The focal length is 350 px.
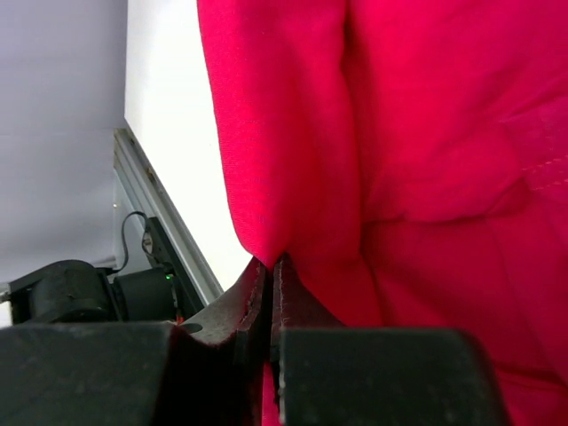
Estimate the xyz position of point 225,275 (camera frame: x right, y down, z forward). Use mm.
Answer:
(-51, 51, 299)

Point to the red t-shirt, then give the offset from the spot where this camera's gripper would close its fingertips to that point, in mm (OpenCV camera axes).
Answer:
[293, 177], offset (8, -34, -11)

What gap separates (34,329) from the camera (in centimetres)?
3.4

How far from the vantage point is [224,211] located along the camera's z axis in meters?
0.285

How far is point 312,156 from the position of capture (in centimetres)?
14.7

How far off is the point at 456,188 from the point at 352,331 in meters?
0.107

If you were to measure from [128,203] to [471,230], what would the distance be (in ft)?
1.708

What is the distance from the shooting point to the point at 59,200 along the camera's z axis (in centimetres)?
56.8

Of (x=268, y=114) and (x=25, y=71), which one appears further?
(x=25, y=71)

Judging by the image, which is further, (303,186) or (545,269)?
(303,186)

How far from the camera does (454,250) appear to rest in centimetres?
13.3

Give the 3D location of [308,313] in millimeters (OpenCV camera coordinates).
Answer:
(5, 23, 83)

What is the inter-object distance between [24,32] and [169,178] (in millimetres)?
250

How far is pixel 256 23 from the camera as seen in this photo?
0.463ft

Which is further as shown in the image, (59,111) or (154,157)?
(59,111)

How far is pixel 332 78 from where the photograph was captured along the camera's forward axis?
0.492 feet

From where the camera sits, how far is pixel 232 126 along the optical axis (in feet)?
0.474
